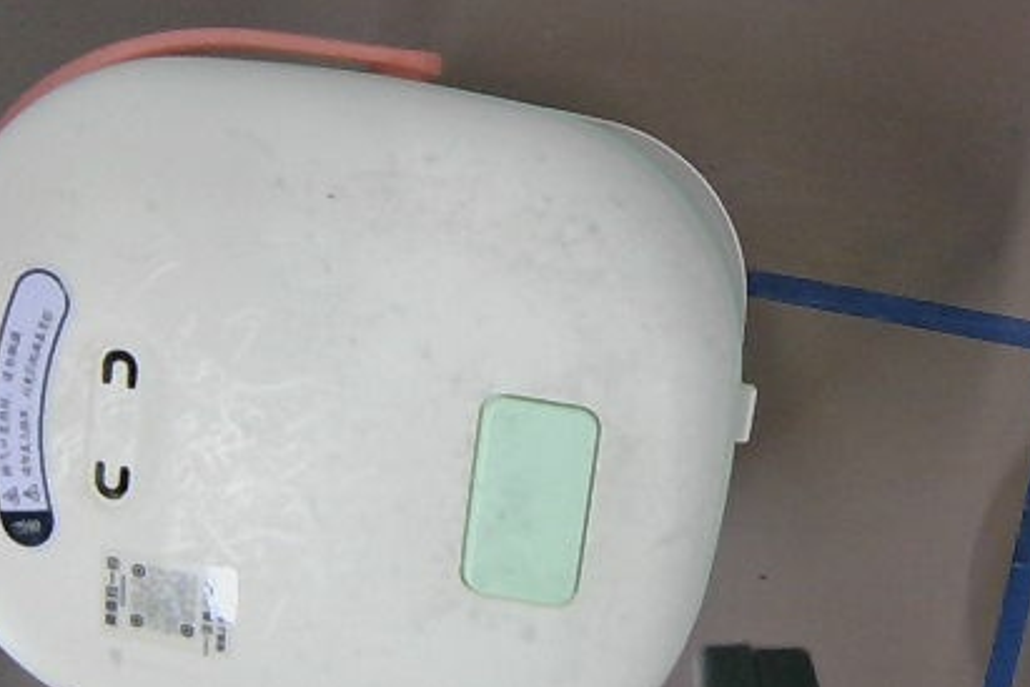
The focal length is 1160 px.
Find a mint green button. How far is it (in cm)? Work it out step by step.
Location: (537, 447)
Endpoints: (516, 597), (542, 401)
Size in the image = sqrt((542 - 516)^2 + (597 - 401)^2) = 198 px
Real size ≈ 4.4 cm
Depth = focal length * real size / size in the image = 1160 * 4.4 / 198 = 25.8 cm
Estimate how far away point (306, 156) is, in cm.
24.6
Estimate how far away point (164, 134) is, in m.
0.25
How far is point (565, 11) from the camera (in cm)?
41.5
